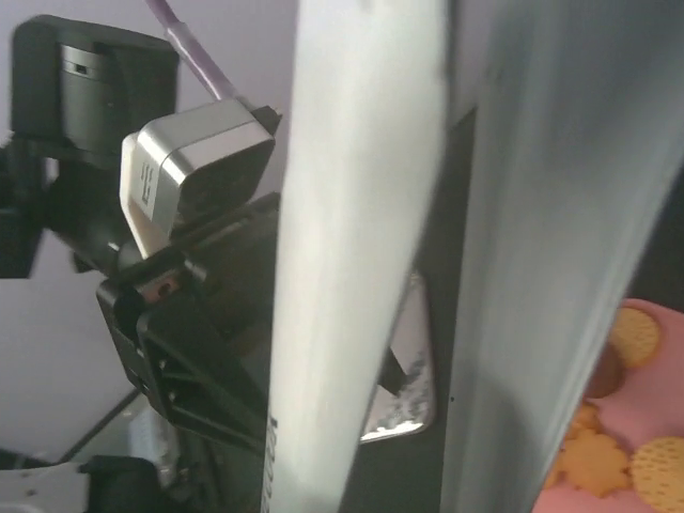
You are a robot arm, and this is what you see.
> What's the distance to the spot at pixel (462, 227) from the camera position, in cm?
51.6 centimeters
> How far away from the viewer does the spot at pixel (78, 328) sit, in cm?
62.9 centimeters
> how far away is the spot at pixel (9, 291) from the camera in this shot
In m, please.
0.572 meters
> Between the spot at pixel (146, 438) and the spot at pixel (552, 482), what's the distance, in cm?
49.9 centimeters
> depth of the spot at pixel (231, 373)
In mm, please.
184 millimeters
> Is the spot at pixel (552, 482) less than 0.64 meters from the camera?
Yes
